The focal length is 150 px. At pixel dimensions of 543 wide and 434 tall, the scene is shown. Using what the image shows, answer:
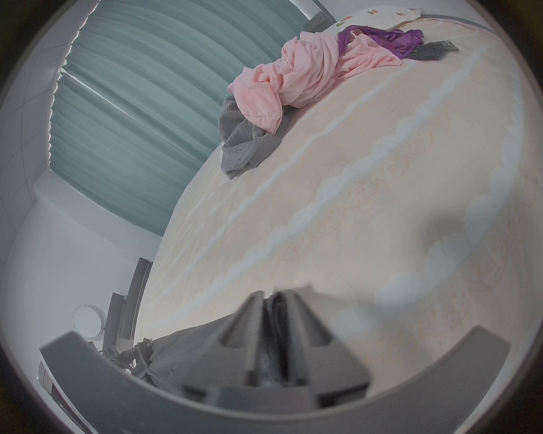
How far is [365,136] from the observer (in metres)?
0.099

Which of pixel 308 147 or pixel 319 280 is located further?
pixel 308 147

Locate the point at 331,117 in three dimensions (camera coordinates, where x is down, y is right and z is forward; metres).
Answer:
(-0.118, 0.072, 0.146)

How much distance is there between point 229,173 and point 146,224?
2642 mm

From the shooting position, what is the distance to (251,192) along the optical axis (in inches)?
7.57

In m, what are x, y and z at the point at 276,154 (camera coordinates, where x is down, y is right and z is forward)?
(-0.088, 0.008, 0.196)

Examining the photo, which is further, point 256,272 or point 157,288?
point 157,288

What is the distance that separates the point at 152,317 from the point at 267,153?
0.548 metres

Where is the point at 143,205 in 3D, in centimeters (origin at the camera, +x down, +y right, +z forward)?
(-17.0, -185.1, 171.6)

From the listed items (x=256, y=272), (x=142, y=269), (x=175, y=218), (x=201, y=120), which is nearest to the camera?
(x=256, y=272)

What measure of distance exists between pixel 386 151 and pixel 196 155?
65.63 inches

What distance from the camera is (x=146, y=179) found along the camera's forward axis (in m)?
1.440

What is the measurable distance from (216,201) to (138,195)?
2161mm

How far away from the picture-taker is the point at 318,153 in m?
0.133

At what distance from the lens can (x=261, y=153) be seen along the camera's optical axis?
211 millimetres

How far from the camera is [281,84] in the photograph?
0.163m

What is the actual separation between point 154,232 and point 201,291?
2776 mm

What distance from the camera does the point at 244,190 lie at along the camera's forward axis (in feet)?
0.694

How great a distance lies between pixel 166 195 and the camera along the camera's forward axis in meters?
1.664

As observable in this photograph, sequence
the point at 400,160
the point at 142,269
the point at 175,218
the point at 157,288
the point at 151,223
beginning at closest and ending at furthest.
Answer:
the point at 400,160 < the point at 157,288 < the point at 175,218 < the point at 142,269 < the point at 151,223

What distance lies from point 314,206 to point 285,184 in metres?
0.050

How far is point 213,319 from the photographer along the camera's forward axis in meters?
0.126

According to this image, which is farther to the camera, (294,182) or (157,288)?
(157,288)
